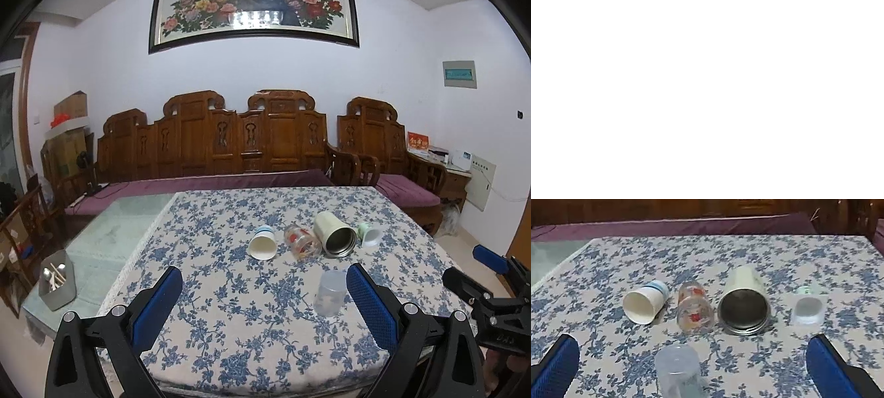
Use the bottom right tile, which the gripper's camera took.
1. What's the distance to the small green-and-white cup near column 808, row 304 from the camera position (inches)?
18.2 inches
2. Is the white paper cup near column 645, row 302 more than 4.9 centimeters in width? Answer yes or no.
Yes
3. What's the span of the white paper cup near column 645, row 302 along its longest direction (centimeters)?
9.9 centimeters
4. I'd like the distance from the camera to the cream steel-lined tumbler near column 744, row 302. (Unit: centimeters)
48.9 centimeters
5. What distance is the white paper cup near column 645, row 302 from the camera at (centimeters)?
51.4 centimeters
